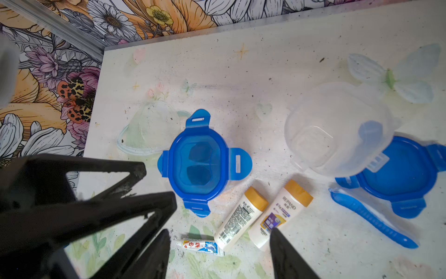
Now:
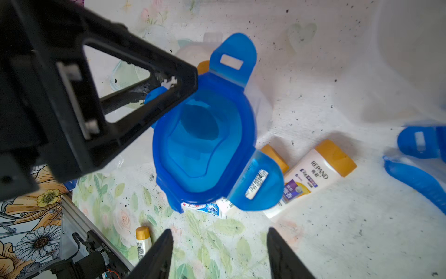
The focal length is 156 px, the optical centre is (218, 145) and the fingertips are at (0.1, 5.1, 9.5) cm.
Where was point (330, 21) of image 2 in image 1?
[279, 103]
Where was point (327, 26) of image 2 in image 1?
[278, 105]
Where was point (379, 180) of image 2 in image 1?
[331, 206]
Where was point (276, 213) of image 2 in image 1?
[263, 242]
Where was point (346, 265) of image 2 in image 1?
[327, 278]
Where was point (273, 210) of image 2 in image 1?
[261, 240]
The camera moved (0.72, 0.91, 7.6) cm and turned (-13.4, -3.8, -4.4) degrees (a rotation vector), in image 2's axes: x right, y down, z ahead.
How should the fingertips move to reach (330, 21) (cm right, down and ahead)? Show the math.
Same point in image 1: (279, 103)
Lens distortion: small, but non-square pixels can throw off triangulation
Depth ≈ 19.3 cm
Right of the camera ≈ 13.8 cm
Down from the camera ≈ -14.3 cm
Offset = (right, down, depth) − fingertips = (13.8, -14.3, 19.3) − (0.1, 5.1, 9.5) = (13.7, -19.4, 9.8) cm
Would closing now pinch that exact spot? no
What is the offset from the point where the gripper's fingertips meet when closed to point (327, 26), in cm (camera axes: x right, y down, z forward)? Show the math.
Same point in image 1: (278, 105)
Lens distortion: small, but non-square pixels can throw off triangulation
Depth ≈ 19.5 cm
Right of the camera ≈ 13.6 cm
Down from the camera ≈ -13.9 cm
Offset = (right, down, depth) − fingertips = (13.6, -13.9, 19.5) − (0.1, 5.1, 9.5) = (13.5, -19.0, 10.0) cm
Would closing now pinch that exact spot? no
